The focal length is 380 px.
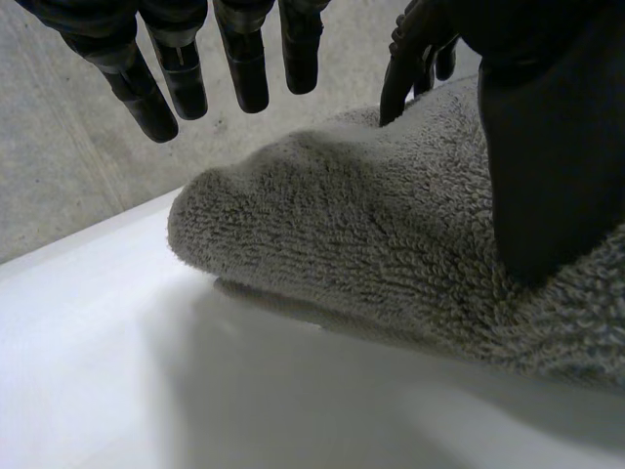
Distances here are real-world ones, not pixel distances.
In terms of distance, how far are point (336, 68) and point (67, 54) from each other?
1.568 feet

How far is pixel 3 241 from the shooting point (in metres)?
0.53

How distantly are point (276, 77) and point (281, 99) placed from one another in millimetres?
39

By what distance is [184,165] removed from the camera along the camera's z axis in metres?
0.65

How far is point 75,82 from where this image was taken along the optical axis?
0.55m

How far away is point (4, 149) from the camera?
20.31 inches

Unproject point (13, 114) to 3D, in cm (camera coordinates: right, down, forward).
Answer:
(-40.7, -16.7, 51.6)

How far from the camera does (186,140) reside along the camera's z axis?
0.65 m

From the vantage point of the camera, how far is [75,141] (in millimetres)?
559

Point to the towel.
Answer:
[343, 234]

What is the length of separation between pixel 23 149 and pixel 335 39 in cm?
58.6

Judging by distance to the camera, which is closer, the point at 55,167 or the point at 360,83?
the point at 55,167

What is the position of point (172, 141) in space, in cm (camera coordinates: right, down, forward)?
(-23.4, -16.0, 63.3)

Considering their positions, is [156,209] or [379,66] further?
[379,66]

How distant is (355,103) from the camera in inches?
32.72

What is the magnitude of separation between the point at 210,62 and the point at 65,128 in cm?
25.2

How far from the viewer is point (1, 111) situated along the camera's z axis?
20.03 inches

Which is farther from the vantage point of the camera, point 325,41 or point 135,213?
point 325,41
